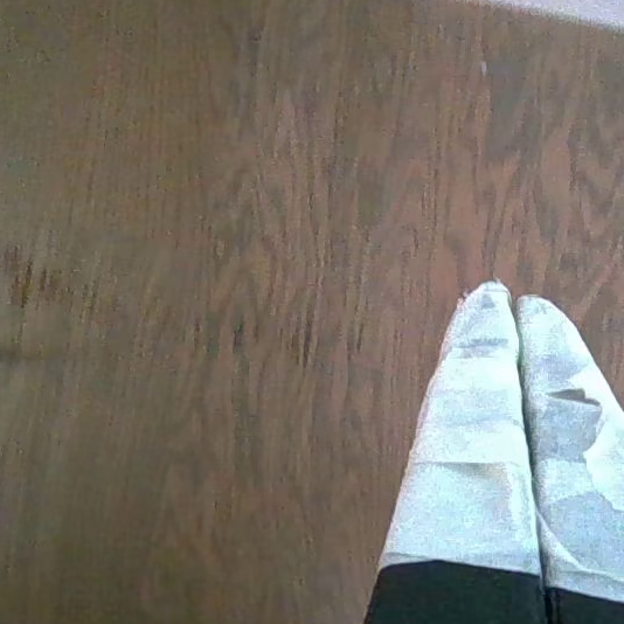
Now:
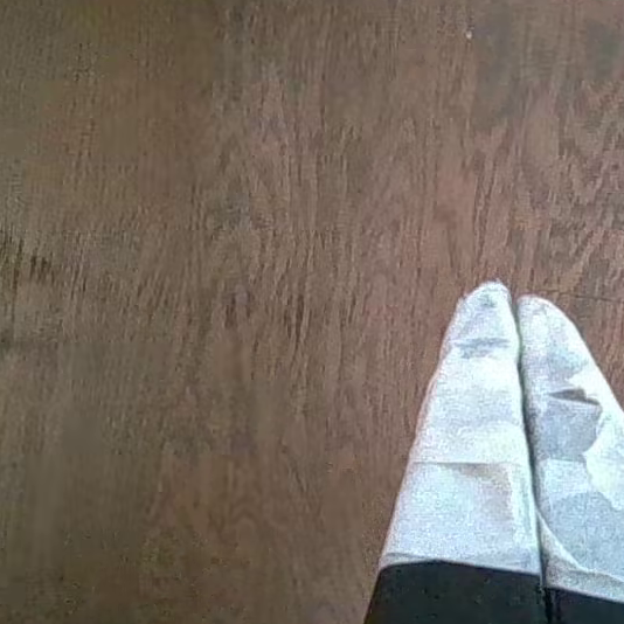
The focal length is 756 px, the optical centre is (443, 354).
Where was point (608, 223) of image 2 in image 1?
[617, 257]
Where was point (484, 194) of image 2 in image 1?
[495, 225]
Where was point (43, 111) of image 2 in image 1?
[57, 129]
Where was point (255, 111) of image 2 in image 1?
[268, 136]
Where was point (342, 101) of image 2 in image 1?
[356, 128]
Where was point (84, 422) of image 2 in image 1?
[89, 441]
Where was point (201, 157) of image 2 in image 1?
[213, 180]
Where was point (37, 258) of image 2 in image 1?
[47, 276]
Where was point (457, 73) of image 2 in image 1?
[471, 103]
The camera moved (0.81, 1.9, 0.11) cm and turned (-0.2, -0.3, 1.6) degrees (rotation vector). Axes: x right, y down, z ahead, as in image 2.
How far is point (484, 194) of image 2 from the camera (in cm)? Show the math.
In image 1: (495, 225)
Lens distortion: small
Corrected for the turn = (495, 225) rotated by (0.2, 0.3, -1.6) degrees = (495, 221)
Shift in y = 221 - 194 = 27 px
Pixels from centre = 221 - 354 = -133 px
Depth = (focal length * move down - pixels from centre * move ahead) / shift = (756 * 1.9 - (-133) * 0.11) / 27 = (1436.4 - (-14.63)) / 27 = 1451.03 / 27 = 53.7 cm
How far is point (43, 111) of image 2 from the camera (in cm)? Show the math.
In image 1: (57, 129)
Lens distortion: small
Corrected for the turn = (57, 129) rotated by (0.2, 0.3, -1.6) degrees = (55, 138)
Shift in y = 138 - 111 = 27 px
Pixels from centre = 138 - 354 = -216 px
Depth = (focal length * move down - pixels from centre * move ahead) / shift = (756 * 1.9 - (-216) * 0.11) / 27 = (1436.4 - (-23.76)) / 27 = 1460.16 / 27 = 54.1 cm
